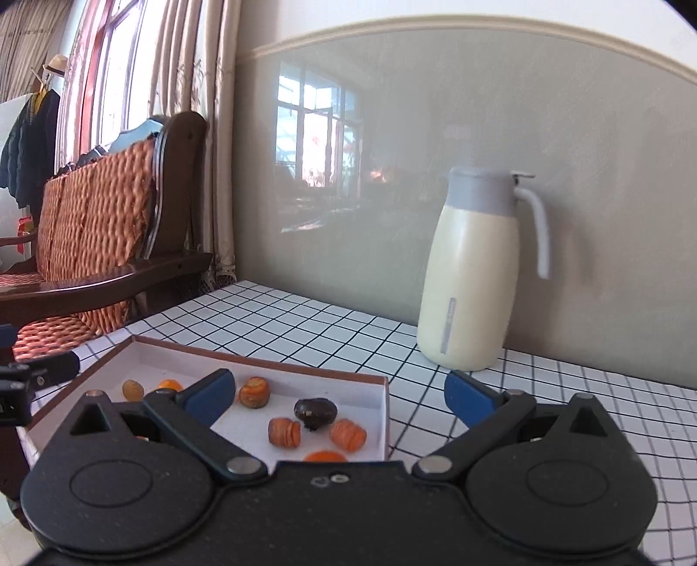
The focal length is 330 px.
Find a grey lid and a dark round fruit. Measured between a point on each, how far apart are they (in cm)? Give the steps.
Grey lid: at (481, 191), depth ≈ 36.3 cm
Dark round fruit: at (315, 410), depth ≈ 30.5 cm
Offset across the image ≈ 31.3 cm
Depth offset = 36.3 - 30.5 = 5.8 cm
Straight-line distance = √(offset across the image² + depth offset²) = √(31.3² + 5.8²) = 31.8 cm
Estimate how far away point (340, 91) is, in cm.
54.6
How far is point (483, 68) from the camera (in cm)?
40.7
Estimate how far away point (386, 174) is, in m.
0.556
